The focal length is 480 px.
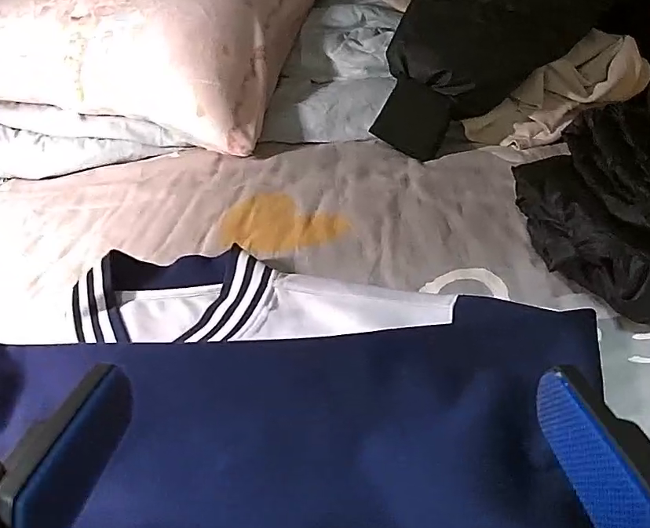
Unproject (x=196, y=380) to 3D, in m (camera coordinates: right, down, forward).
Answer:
(-0.081, 0.074, 0.291)

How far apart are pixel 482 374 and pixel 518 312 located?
0.207 feet

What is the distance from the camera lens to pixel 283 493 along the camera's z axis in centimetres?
22.0

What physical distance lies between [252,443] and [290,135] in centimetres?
48.8

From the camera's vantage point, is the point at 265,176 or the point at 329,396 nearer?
the point at 329,396

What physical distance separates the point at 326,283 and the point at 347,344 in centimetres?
8.7

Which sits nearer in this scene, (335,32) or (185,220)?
(185,220)

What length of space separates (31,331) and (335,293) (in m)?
0.268

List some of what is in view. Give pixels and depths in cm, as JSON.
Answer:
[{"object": "white jacket", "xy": [362, 311], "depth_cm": 34.3}, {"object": "striped collar", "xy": [173, 296], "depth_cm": 39.2}, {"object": "pink pillow", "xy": [118, 37], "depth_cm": 58.7}]

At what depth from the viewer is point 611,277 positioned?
10.47 inches

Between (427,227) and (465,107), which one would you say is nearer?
(427,227)

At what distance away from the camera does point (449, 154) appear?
582 mm

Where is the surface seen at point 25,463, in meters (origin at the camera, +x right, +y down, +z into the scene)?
(-0.056, 0.038, 0.071)

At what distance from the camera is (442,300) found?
0.339 m

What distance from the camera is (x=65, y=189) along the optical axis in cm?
62.9

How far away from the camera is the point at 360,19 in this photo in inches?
27.63

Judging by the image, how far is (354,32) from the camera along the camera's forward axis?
2.284ft

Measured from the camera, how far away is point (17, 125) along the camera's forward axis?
665 mm
